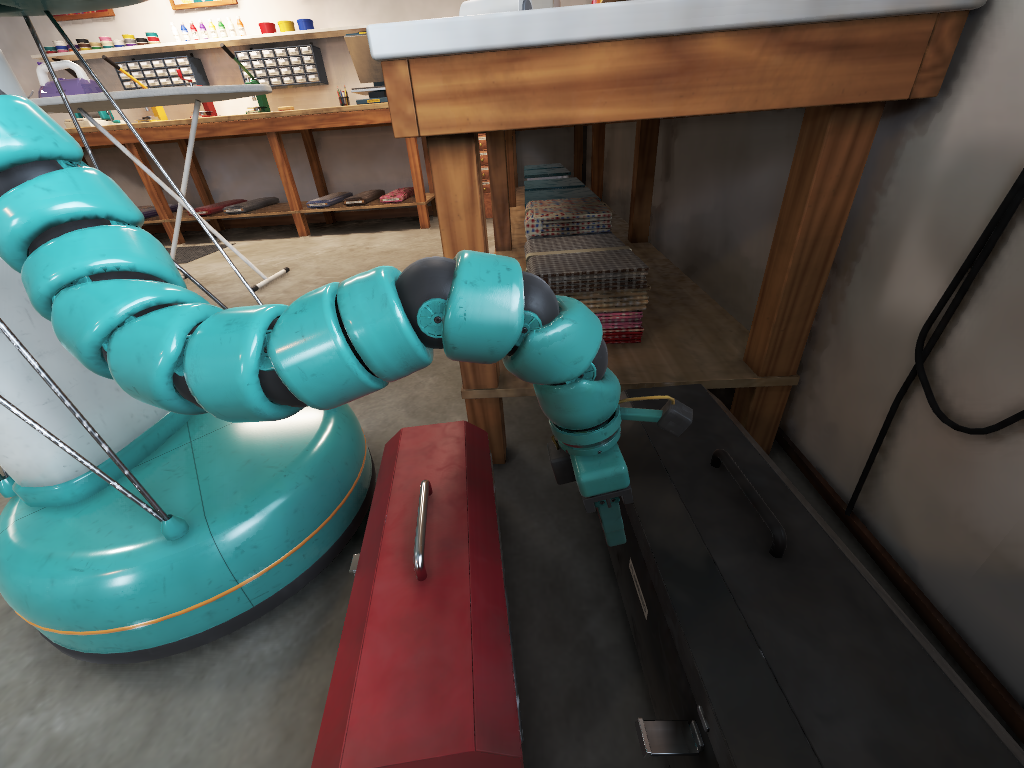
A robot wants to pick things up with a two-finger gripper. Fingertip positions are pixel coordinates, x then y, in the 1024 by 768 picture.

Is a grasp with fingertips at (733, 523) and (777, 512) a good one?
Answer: Yes

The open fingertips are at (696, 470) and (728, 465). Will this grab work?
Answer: No

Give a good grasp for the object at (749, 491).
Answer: [[724, 509], [772, 507]]

